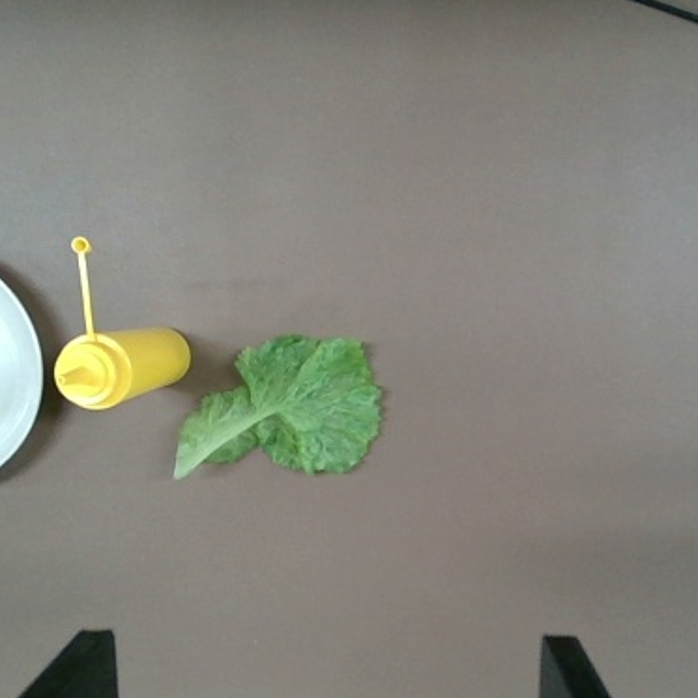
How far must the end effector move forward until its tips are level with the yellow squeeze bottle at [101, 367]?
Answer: approx. 28.0 centimetres
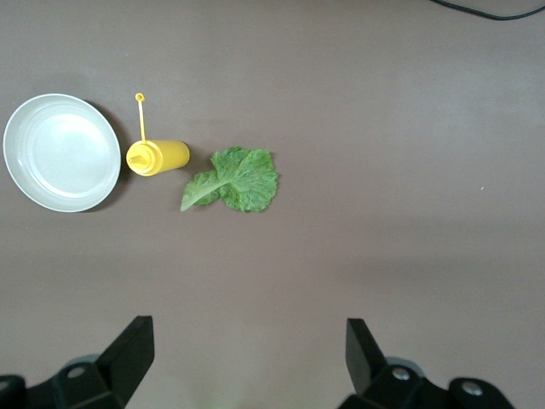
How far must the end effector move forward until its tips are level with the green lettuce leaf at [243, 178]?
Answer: approx. 40.4 centimetres
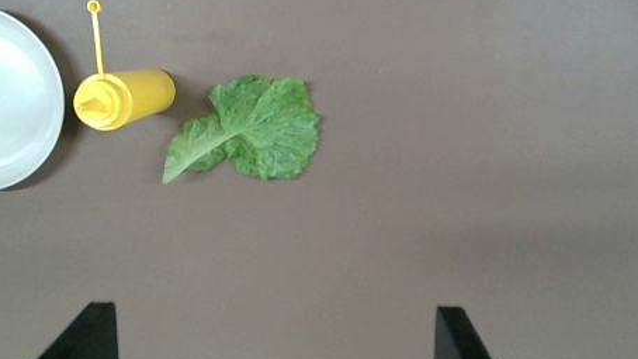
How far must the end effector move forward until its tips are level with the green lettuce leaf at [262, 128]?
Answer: approx. 40.9 centimetres
